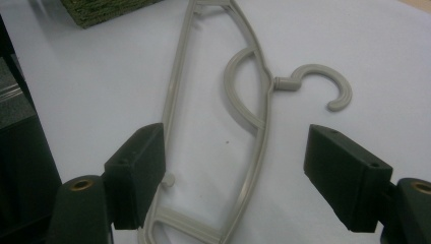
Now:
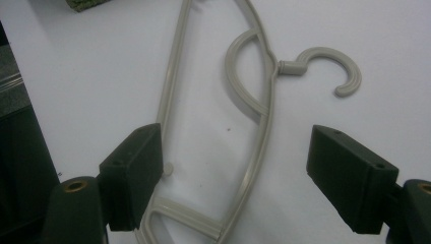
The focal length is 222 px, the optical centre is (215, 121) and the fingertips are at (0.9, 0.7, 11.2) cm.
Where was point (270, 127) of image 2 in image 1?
[267, 139]
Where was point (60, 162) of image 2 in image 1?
[65, 166]
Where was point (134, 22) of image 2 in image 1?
[138, 39]
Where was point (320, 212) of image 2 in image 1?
[315, 222]
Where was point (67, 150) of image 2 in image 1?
[72, 157]
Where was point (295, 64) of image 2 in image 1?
[290, 80]
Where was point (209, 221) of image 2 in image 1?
[209, 230]
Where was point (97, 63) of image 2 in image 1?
[101, 77]
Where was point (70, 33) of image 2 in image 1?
[76, 48]
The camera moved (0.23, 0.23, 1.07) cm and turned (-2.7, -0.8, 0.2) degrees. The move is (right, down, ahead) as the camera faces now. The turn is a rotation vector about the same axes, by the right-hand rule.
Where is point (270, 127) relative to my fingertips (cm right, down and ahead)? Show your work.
Match in image 1: (267, 139)
Lens distortion: small
Without the rotation = (267, 139) rotated by (2.7, 0.8, -0.2) degrees = (270, 128)
Disparity in y = 128 − 127 = 1 px, too small to triangulate
Depth by eye ≈ 18.8 cm
Right of the camera = (x − centre x) × depth ÷ focal length = (270 − 215) × 18.8 ÷ 222 = 4.7 cm
Down from the camera = (y − centre y) × depth ÷ focal length = (127 − 121) × 18.8 ÷ 222 = 0.5 cm
Offset = (right, down, depth) − fingertips = (4.7, 0.5, 18.8) − (0.9, 0.7, 11.2) = (3.8, -0.2, 7.6) cm
If I closed now, would that point be between the fingertips? no
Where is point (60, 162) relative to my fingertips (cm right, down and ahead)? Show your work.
Match in image 1: (65, 166)
Lens distortion: small
Without the rotation = (65, 166) rotated by (2.7, 0.8, -0.2) degrees = (71, 155)
Disparity in x = 71 − 60 = 11 px
Pixels from centre = 71 − 215 = -144 px
Depth = (focal length × move right − pixels from centre × move ahead) ÷ disparity = (222 × 0.23 − (-144) × 1.07) ÷ 11 = (51.06 − (-154.08)) ÷ 11 = 205.14 ÷ 11 = 18.6 cm
Right of the camera = (x − centre x) × depth ÷ focal length = (60 − 215) × 18.6 ÷ 222 = -13.0 cm
Down from the camera = (y − centre y) × depth ÷ focal length = (162 − 121) × 18.6 ÷ 222 = 3.4 cm
Offset = (right, down, depth) − fingertips = (-13.0, 3.4, 18.6) − (0.9, 0.7, 11.2) = (-13.9, 2.7, 7.4) cm
If I closed now, would that point be between the fingertips? no
